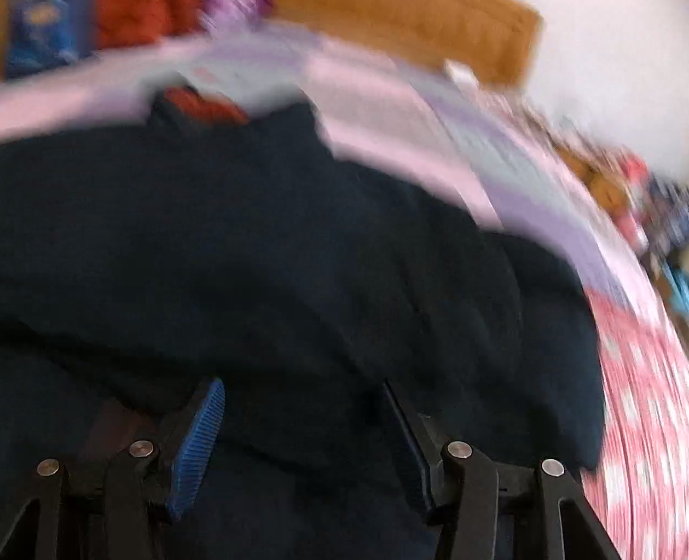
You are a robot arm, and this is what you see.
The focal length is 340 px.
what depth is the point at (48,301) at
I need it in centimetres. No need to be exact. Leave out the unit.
11

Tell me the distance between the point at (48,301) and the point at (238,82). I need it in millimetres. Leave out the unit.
548

